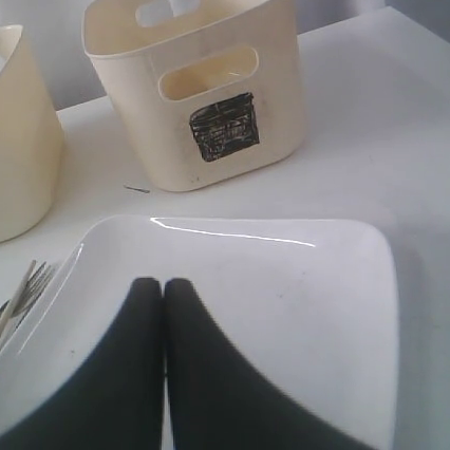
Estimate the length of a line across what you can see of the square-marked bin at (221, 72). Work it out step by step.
Physical size ≈ 13.6 cm
Opposite edges: (114, 105), (296, 39)
Size in the image = √((296 - 114)² + (105 - 39)²) = 194 px
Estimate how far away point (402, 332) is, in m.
0.258
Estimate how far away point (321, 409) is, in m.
0.238
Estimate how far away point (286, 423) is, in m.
0.064
